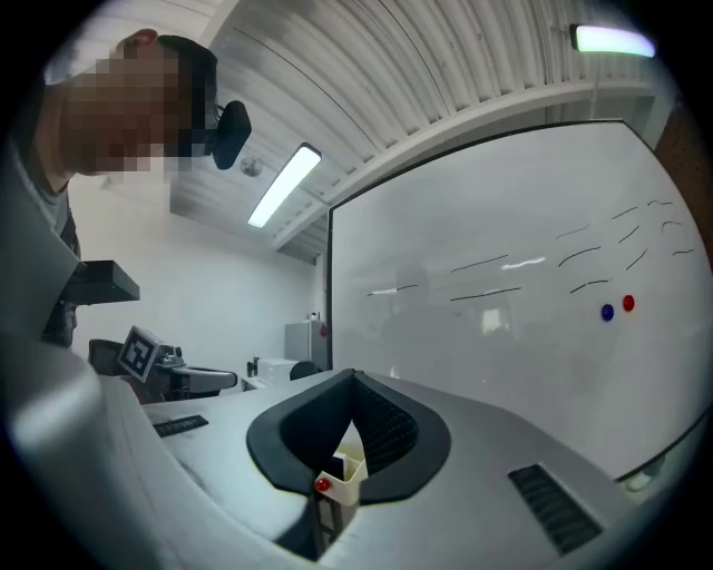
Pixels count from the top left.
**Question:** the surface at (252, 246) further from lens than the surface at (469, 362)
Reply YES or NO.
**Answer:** YES

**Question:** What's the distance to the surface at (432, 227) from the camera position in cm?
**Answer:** 36.8 cm

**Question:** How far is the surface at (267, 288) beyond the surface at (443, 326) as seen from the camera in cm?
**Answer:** 225.0 cm

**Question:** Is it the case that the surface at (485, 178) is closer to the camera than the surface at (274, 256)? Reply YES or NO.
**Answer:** YES

